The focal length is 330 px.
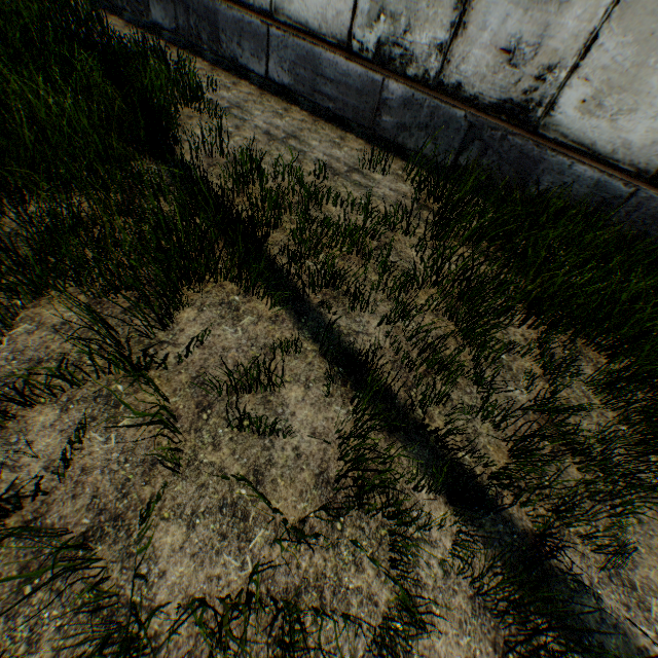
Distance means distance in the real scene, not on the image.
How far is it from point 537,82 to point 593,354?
276cm

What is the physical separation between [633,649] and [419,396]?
5.38 ft

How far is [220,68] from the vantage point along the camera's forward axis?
5.31 m

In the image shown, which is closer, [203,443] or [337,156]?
[203,443]

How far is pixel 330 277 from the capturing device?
2.74 metres

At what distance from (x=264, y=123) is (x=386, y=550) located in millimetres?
4924

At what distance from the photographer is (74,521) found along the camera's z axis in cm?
161

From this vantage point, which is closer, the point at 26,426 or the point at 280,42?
the point at 26,426

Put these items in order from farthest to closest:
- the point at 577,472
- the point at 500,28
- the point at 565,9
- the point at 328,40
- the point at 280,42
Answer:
the point at 280,42 > the point at 328,40 > the point at 500,28 > the point at 565,9 > the point at 577,472

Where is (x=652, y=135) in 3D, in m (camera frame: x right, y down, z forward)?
(3.06, -1.84, 3.12)

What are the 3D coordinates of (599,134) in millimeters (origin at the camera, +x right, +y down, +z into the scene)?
(2726, -1960, 3311)

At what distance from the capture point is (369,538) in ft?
5.88

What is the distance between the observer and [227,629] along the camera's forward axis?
1153mm

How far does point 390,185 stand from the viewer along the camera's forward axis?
407 cm

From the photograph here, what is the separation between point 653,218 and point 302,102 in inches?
188

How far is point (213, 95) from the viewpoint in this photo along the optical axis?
4.68m

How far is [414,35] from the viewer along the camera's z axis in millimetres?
3650

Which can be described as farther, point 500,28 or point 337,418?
point 500,28

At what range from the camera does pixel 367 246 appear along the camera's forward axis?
298 centimetres

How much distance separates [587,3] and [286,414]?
4282mm

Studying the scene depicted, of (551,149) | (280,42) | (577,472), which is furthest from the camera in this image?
(280,42)

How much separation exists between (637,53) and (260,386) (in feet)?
13.9

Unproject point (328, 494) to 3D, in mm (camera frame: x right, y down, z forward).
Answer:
(-3, 945, 1884)
